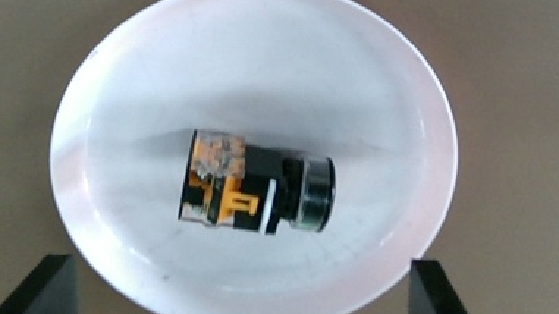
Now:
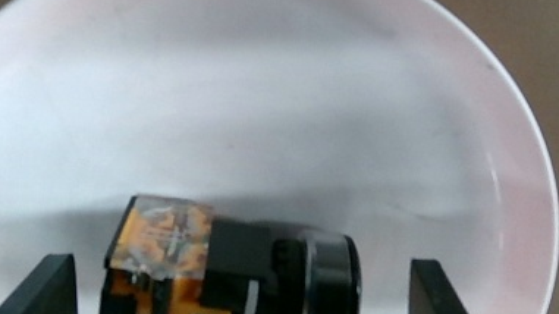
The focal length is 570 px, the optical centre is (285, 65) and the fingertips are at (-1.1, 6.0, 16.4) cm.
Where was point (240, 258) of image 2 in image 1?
[264, 168]
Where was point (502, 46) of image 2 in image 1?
[429, 49]
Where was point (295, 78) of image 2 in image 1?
[299, 60]
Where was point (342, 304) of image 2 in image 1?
[323, 198]
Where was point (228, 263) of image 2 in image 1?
[257, 170]
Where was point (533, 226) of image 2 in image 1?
[443, 161]
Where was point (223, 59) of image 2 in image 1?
[255, 48]
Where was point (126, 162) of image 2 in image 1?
[190, 108]
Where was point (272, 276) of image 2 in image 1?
[283, 178]
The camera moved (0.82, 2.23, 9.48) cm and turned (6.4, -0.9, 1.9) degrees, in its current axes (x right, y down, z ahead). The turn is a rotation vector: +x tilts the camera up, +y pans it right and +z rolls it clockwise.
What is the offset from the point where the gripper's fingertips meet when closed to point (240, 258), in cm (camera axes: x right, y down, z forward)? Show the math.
Match in image 1: (264, 168)
Lens distortion: small
Without the rotation = (264, 168) rotated by (-6.4, 0.9, -1.9) degrees = (277, 236)
Shift in x = 277 − 240 = 37 px
Pixels from centre = 277 − 285 = -8 px
Depth = (focal length × move right − pixels from centre × move ahead) ÷ shift = (570 × 0.82 − (-8) × 9.48) ÷ 37 = (467.4 − (-75.84)) ÷ 37 = 543.24 ÷ 37 = 14.7 cm
Right of the camera = (x − centre x) × depth ÷ focal length = (240 − 285) × 14.7 ÷ 570 = -1.2 cm
Down from the camera = (y − centre y) × depth ÷ focal length = (258 − 65) × 14.7 ÷ 570 = 5.0 cm
Offset = (right, down, depth) − fingertips = (-1.2, 5.0, 14.7) − (-1.1, 6.0, 16.4) = (-0.1, -1.0, -1.7) cm
If I closed now, would that point be between the fingertips? maybe
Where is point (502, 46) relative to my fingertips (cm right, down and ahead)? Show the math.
Match in image 1: (429, 49)
Lens distortion: small
Without the rotation = (429, 49) rotated by (-6.4, 0.9, -1.9) degrees = (439, 108)
Shift in x = 439 − 502 = -63 px
Pixels from centre = 439 − 285 = 154 px
Depth = (focal length × move right − pixels from centre × move ahead) ÷ shift = (570 × 0.82 − 154 × 9.48) ÷ (-63) = (467.4 − 1459.92) ÷ (-63) = -992.52 ÷ (-63) = 15.8 cm
Right of the camera = (x − centre x) × depth ÷ focal length = (502 − 285) × 15.8 ÷ 570 = 6.0 cm
Down from the camera = (y − centre y) × depth ÷ focal length = (46 − 65) × 15.8 ÷ 570 = -0.5 cm
Offset = (right, down, depth) − fingertips = (6.0, -0.5, 15.8) − (-1.1, 6.0, 16.4) = (7.1, -6.5, -0.6) cm
If I closed now, would that point be between the fingertips? no
